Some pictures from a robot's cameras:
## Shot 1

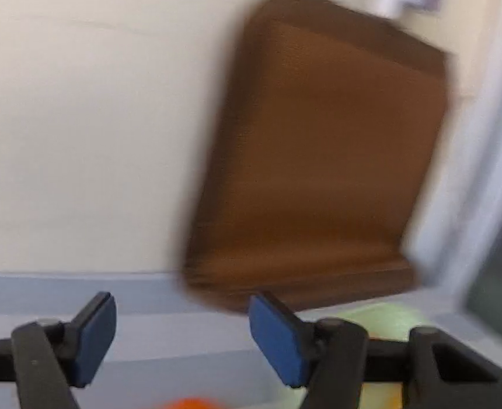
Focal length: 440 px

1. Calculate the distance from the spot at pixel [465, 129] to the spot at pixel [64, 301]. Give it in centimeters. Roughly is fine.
62 centimeters
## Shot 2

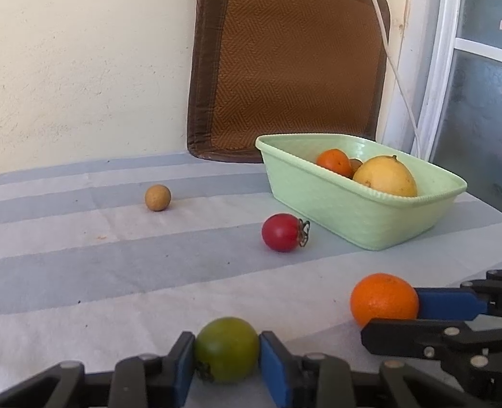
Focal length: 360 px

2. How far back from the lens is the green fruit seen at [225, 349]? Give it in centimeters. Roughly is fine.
13 centimeters
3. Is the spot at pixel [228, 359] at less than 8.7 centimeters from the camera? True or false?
False
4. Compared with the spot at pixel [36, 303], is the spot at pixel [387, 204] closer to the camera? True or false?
False
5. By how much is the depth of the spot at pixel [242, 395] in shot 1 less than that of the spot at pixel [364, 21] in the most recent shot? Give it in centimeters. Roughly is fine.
24 centimeters
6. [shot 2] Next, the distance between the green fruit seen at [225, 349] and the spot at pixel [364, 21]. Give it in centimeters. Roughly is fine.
61 centimeters
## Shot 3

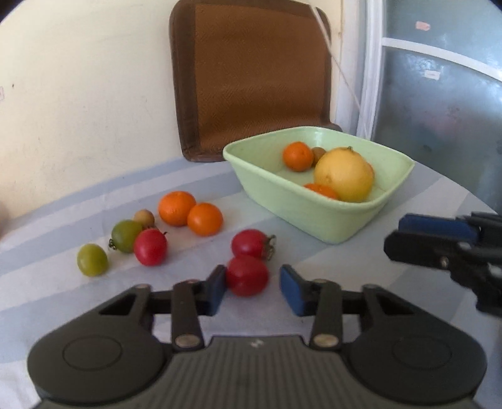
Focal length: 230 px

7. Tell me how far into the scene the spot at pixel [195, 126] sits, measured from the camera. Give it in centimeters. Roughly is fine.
39 centimeters
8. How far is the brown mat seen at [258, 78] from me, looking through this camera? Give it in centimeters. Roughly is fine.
40 centimeters
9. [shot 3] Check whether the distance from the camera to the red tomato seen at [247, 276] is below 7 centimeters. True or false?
False
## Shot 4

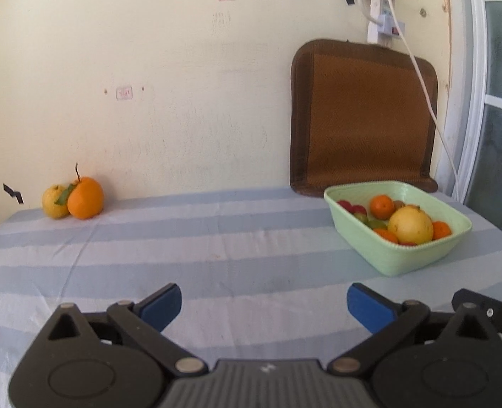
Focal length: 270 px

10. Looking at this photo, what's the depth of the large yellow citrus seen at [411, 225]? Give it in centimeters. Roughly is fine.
28 centimeters
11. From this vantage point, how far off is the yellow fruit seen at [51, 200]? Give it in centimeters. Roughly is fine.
42 centimeters
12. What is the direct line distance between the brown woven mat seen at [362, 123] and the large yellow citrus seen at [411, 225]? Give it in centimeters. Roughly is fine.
31 centimeters
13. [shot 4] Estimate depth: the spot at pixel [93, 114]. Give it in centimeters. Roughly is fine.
45 centimeters
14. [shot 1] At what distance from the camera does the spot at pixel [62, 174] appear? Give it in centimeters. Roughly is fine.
37 centimeters
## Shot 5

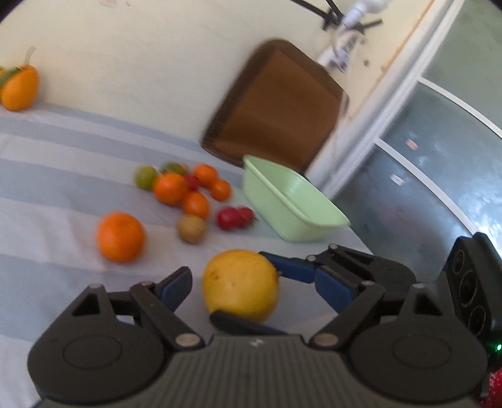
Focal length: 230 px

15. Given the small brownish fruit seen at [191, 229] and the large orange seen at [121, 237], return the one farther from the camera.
The small brownish fruit
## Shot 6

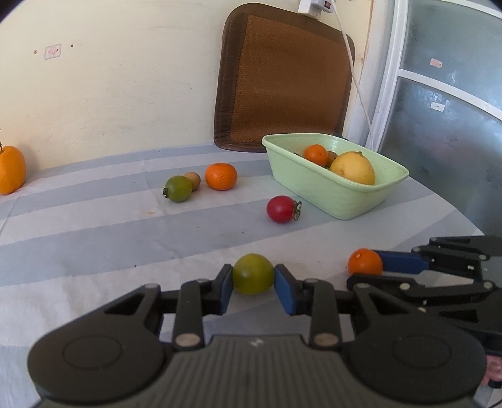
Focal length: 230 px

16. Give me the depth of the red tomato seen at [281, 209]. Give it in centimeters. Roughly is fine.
22 centimeters
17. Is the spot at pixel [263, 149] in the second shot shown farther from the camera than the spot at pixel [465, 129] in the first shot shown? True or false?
False
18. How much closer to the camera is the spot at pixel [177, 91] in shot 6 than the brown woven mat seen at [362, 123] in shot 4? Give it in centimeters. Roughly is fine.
13 centimeters
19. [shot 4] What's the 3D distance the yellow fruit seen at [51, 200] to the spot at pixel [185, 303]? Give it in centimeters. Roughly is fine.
39 centimeters
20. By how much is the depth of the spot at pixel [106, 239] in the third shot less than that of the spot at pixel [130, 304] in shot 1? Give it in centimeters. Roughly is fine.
18 centimeters
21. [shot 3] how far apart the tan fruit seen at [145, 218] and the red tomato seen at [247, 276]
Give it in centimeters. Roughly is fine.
13 centimeters
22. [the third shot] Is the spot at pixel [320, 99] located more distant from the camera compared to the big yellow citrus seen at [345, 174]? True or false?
True
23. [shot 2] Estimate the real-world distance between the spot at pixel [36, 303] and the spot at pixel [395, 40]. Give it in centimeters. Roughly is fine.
74 centimeters
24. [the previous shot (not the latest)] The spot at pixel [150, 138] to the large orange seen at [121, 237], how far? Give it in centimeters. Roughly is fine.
30 centimeters
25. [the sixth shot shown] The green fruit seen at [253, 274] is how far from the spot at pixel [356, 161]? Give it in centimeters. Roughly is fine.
21 centimeters
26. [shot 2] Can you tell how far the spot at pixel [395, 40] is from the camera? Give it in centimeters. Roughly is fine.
64 centimeters
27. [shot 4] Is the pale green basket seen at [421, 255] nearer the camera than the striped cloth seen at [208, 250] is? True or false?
True
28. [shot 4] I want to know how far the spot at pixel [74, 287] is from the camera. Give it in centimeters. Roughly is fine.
27 centimeters
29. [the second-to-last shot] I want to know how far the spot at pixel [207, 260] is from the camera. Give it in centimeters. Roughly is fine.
22 centimeters
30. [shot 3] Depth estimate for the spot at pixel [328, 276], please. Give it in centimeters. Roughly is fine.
17 centimeters
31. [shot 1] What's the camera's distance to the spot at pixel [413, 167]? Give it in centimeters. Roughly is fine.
58 centimeters
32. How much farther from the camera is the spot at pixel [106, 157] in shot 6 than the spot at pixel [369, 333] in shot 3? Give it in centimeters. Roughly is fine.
30 centimeters
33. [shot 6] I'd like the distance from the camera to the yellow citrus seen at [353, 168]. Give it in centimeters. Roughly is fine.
27 centimeters
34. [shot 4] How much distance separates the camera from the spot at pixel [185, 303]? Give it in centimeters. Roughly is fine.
25 centimeters
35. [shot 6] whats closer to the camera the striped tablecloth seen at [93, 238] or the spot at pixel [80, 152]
The striped tablecloth seen at [93, 238]
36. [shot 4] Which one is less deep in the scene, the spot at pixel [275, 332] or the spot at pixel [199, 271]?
The spot at pixel [275, 332]
